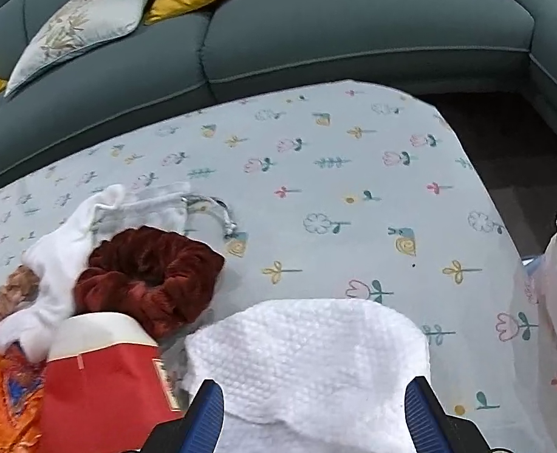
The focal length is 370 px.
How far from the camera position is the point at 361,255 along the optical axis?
0.20 meters

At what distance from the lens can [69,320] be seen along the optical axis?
159 millimetres

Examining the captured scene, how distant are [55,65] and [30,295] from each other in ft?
2.78

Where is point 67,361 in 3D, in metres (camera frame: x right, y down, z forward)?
(-0.101, 0.058, 0.149)

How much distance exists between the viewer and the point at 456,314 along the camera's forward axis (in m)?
0.17

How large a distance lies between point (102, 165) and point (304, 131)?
190 mm

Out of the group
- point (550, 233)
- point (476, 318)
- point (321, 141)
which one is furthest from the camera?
point (550, 233)

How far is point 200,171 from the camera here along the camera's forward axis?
282mm

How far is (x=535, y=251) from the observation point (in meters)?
0.65

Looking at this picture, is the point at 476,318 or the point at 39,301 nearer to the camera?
the point at 476,318

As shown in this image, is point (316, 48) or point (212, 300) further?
point (316, 48)

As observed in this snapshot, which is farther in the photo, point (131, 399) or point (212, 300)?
point (212, 300)

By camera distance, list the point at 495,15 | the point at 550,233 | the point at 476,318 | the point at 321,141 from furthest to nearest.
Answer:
the point at 550,233 → the point at 495,15 → the point at 321,141 → the point at 476,318

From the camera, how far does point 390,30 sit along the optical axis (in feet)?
2.07

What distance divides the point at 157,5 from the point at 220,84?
1.144ft

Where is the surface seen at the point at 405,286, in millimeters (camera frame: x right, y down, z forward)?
(64, 30, 182)

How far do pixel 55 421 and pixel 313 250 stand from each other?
0.16 m

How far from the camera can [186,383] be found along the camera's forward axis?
167mm

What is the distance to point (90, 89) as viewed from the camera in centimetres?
69.3

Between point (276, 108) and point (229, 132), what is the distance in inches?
1.79

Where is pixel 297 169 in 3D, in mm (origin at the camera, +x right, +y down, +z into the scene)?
(13, -39, 258)

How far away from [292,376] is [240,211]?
0.12 meters

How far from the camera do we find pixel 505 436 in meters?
0.12
